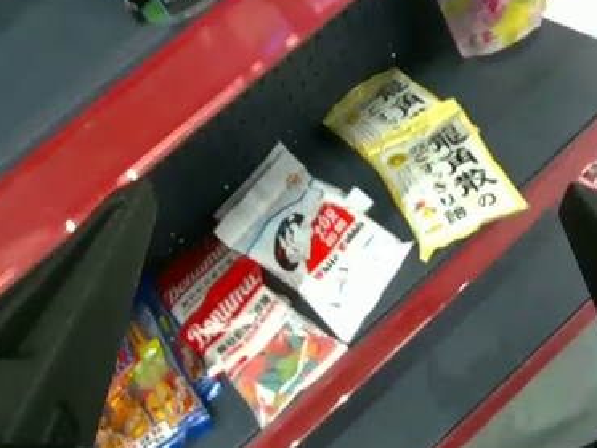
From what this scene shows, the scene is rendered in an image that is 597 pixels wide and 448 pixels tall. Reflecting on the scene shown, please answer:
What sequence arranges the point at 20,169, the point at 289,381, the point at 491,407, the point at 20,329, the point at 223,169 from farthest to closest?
the point at 491,407
the point at 223,169
the point at 289,381
the point at 20,169
the point at 20,329

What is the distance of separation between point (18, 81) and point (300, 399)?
0.420m

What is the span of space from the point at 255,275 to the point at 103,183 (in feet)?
1.214

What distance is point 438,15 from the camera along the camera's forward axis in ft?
2.442

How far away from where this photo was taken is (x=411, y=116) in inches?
27.37

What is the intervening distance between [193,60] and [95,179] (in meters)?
0.076

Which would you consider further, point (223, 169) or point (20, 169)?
point (223, 169)

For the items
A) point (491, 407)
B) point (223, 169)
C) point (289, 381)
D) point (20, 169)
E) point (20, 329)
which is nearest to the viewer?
point (20, 329)

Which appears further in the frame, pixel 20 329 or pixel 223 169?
pixel 223 169

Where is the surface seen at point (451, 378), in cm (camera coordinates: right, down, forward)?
(26.3, 26.4, 90.0)

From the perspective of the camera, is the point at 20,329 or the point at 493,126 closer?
the point at 20,329

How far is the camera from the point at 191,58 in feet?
0.881

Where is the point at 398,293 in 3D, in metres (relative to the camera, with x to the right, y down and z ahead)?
(0.114, 0.078, 0.595)

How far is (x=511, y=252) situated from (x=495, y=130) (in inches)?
14.92

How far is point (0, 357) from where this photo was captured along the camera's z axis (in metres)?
0.082

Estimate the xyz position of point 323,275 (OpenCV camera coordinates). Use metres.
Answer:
(0.030, 0.060, 0.613)

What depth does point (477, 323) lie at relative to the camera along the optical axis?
0.927 meters

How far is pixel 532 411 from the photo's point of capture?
0.939 metres

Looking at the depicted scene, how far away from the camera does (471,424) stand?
0.884 m

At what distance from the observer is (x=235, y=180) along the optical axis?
0.745m

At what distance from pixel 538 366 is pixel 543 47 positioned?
0.533 meters

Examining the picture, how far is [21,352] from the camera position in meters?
0.084

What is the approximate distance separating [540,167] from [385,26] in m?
0.294
